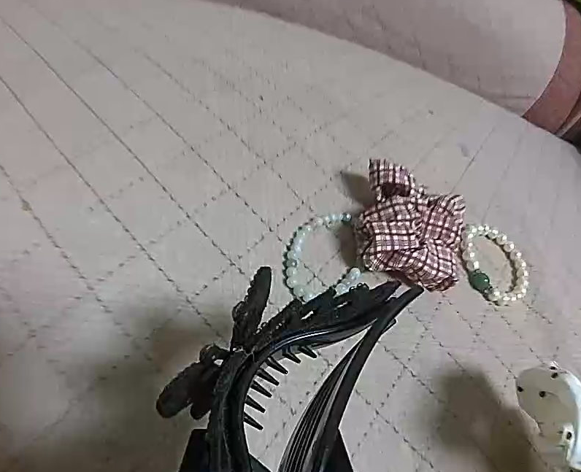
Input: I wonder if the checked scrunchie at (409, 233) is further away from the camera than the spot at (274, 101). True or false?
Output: False
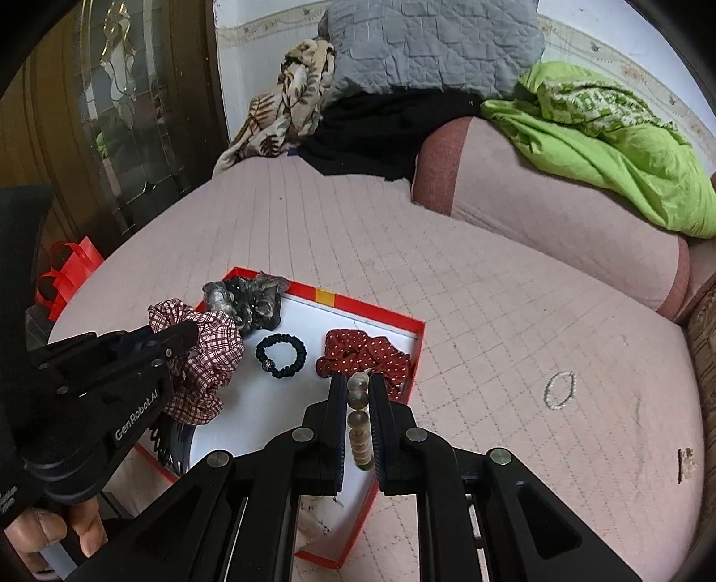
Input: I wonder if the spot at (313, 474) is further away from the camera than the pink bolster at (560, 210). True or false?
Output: False
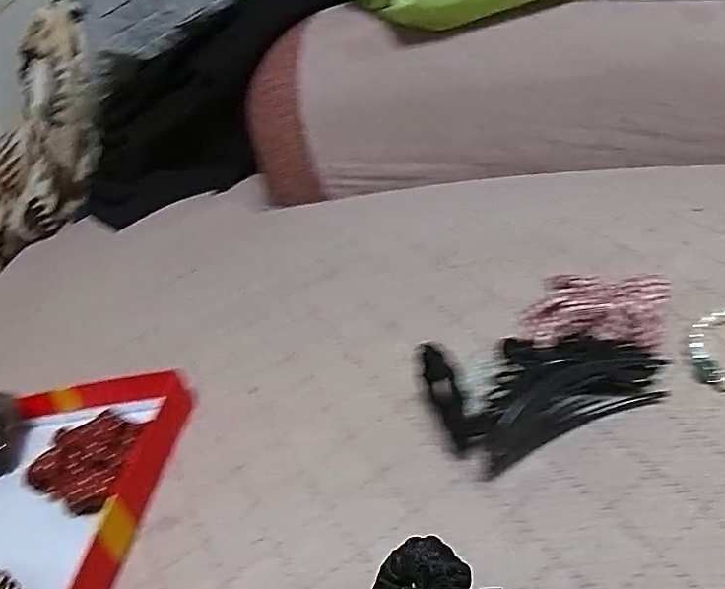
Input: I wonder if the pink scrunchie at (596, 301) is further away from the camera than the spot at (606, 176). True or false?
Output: False
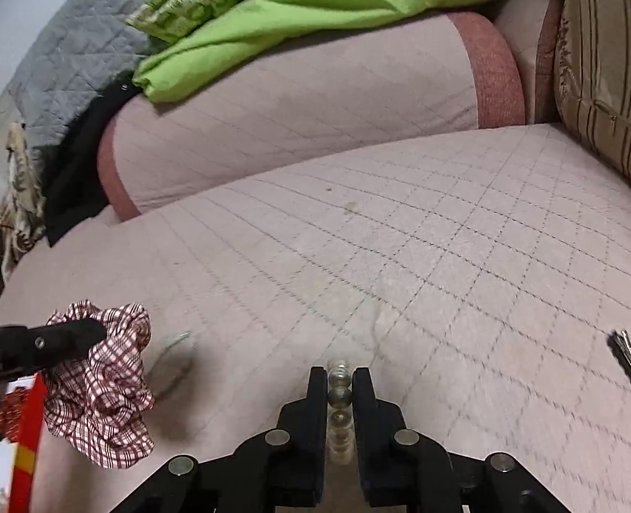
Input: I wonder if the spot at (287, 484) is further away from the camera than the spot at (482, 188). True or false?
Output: False
